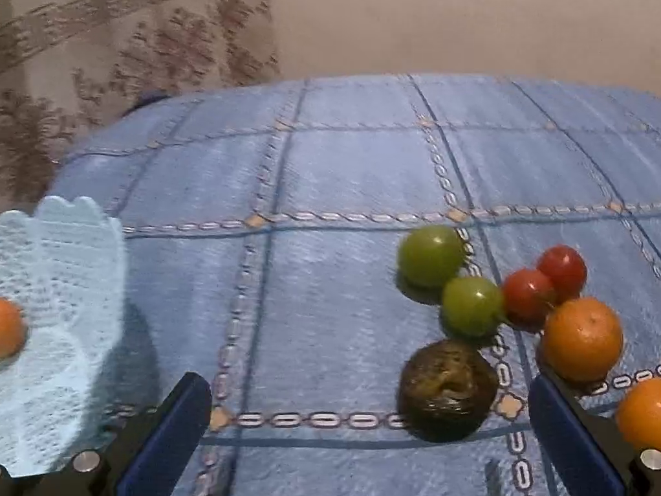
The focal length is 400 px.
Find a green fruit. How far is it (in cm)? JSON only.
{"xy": [433, 252], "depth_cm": 19.1}
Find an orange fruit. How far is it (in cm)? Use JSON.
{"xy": [581, 345], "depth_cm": 15.0}
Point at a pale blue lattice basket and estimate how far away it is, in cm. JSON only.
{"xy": [59, 263], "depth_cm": 19.1}
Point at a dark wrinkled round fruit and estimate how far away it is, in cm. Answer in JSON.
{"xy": [447, 386], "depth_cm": 14.6}
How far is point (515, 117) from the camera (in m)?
0.355
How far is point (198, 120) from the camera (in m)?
0.367
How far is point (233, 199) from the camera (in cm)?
26.1
